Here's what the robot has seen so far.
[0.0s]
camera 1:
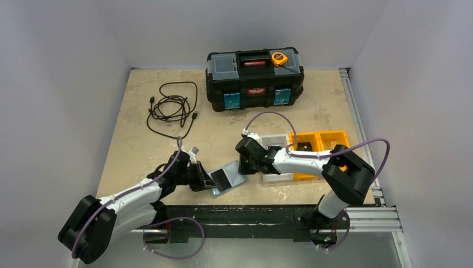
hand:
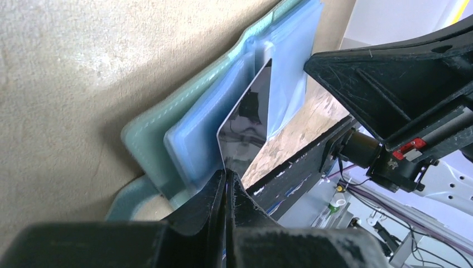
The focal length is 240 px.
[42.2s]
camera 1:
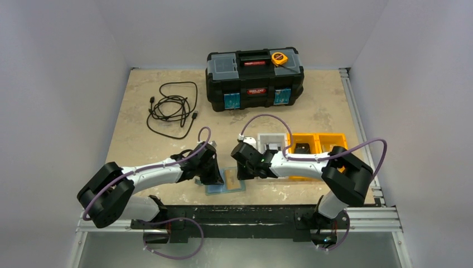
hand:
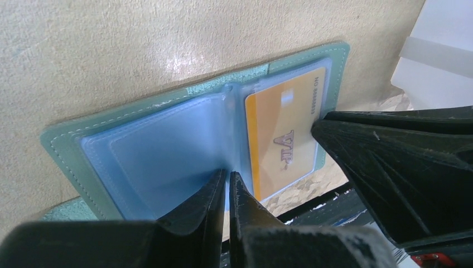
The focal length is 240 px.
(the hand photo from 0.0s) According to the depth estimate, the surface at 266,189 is 11.1 in from the camera.
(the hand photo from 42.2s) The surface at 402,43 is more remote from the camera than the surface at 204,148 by 1.9 in.
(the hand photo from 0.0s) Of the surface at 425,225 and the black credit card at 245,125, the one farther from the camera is the surface at 425,225.
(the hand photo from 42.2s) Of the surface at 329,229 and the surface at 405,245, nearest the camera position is the surface at 329,229.
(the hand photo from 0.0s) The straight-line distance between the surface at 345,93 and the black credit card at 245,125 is 3.4 in.
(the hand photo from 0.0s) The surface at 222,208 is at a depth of 4.3 in.
